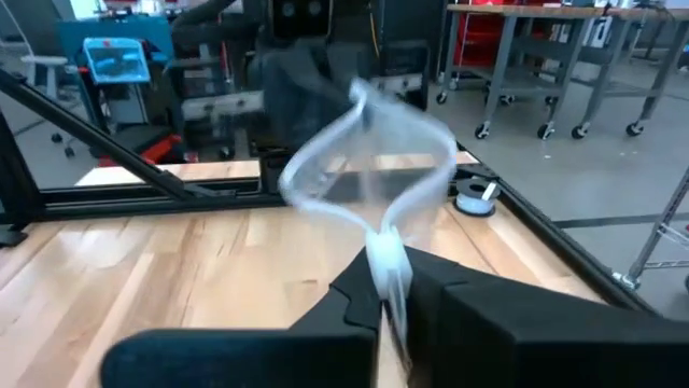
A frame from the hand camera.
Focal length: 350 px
> How far does the spot at [642, 177] sit from the spot at [46, 147] (centimetres)? Leave out the unit.
436.3
> Which is farther out, the spot at [504, 193] or the spot at [46, 147]?
spot at [46, 147]
> Would you say the spot at [642, 177] is behind the spot at [199, 235], depth-wise, from the camera's view?
Yes
> For this image, determine the depth of the spot at [220, 162]. Give it in centimetres. Leave out the unit.
68.6
